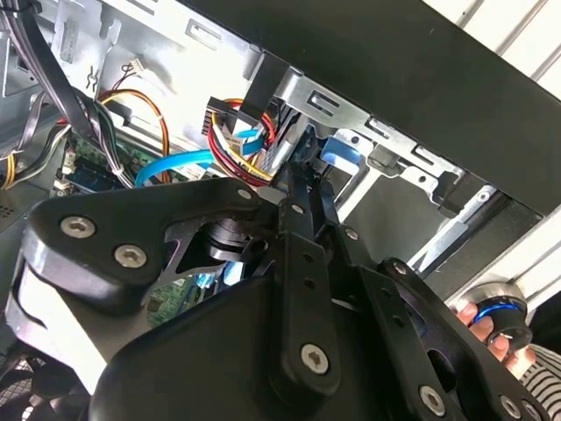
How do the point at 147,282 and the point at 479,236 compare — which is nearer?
the point at 147,282

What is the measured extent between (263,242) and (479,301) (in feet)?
1.225

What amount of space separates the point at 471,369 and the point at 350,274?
1.53 inches

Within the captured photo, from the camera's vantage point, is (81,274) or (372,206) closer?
(81,274)

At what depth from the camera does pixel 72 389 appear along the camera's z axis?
33.6 centimetres

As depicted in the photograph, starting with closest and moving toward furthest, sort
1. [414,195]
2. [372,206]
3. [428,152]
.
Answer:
1. [428,152]
2. [414,195]
3. [372,206]

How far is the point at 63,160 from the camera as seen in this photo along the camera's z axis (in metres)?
0.308

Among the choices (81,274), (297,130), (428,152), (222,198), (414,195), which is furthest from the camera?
(414,195)

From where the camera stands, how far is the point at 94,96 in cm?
23.6

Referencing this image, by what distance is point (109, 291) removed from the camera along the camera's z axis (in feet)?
0.210

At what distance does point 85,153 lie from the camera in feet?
1.016

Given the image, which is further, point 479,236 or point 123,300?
point 479,236

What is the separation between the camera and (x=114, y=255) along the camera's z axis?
0.068 m

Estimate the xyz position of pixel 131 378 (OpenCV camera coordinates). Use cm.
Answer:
(-2.2, 2.6, 5.3)

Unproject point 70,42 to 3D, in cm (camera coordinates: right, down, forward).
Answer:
(-13.4, -10.7, 22.1)

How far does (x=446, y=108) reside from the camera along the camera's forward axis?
0.392 ft

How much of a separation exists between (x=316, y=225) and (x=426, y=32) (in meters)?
0.074

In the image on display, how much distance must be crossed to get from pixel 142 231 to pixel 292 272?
35 millimetres

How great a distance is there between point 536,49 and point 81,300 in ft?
1.125

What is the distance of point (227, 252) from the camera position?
0.108 meters

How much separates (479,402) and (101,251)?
0.089 meters

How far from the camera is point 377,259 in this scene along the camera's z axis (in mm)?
241

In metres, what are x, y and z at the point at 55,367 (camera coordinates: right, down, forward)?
(-0.222, 0.158, 0.342)
